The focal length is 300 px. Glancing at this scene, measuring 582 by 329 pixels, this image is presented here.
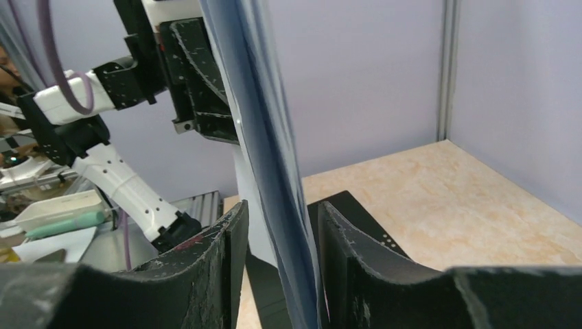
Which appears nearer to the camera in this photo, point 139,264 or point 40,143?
point 40,143

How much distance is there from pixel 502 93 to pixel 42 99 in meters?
0.903

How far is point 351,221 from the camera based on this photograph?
692 millimetres

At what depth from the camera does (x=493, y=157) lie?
2.485 ft

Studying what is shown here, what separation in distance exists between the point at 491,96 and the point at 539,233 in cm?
33.8

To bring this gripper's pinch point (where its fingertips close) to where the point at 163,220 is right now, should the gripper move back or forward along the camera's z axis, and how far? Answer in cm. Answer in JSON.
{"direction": "forward", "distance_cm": 39.5}

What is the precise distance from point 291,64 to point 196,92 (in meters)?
0.555

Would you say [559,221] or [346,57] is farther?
[346,57]

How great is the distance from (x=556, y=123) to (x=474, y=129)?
0.232m

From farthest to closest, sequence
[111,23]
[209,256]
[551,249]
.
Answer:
[111,23] > [551,249] > [209,256]

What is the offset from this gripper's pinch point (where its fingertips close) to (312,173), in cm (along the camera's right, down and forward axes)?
(7.1, 0.2, 78.9)

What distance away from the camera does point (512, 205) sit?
0.633 metres

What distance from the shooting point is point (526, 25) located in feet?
1.923

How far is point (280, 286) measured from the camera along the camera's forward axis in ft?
1.891

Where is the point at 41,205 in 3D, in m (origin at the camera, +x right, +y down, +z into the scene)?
(-0.779, 0.123, 0.915)

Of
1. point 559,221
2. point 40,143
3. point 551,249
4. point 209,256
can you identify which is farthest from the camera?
point 559,221

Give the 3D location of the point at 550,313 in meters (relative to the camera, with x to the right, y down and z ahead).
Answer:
(0.027, 0.016, 0.031)

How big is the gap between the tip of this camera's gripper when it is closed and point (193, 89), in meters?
0.155

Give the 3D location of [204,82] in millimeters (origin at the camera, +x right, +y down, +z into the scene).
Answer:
(-73, -70, 247)

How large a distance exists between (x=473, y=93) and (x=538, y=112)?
18.9 cm

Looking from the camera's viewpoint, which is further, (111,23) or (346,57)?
(346,57)

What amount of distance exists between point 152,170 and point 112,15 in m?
0.395

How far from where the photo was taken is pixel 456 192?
0.702 metres

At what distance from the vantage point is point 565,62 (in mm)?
532

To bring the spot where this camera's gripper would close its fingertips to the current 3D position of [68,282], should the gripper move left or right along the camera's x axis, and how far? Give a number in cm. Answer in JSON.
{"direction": "left", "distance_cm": 2.1}

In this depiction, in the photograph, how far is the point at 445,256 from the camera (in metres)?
0.561

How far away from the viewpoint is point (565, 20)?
51.5 centimetres
